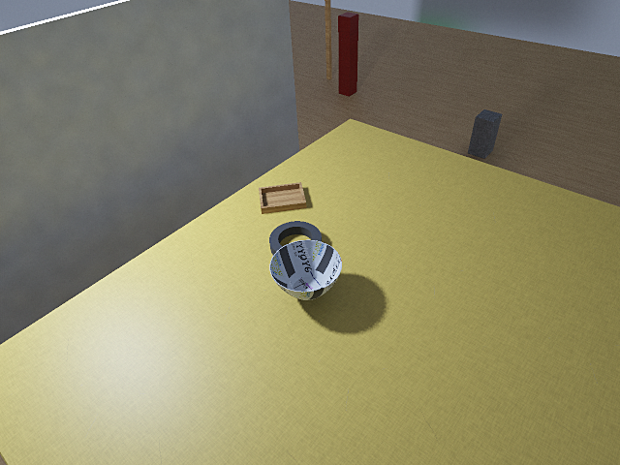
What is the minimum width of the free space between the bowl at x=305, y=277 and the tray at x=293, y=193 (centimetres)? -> 20
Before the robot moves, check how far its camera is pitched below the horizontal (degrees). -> 41
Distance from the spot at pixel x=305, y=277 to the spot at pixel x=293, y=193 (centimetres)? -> 30
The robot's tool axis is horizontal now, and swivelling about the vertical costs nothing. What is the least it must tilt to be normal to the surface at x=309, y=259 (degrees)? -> 31
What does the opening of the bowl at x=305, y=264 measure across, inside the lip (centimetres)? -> 14
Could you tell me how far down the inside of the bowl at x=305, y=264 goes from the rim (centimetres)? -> 7
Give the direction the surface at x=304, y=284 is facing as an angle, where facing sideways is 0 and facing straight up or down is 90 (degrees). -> 90
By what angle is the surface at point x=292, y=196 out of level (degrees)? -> 0
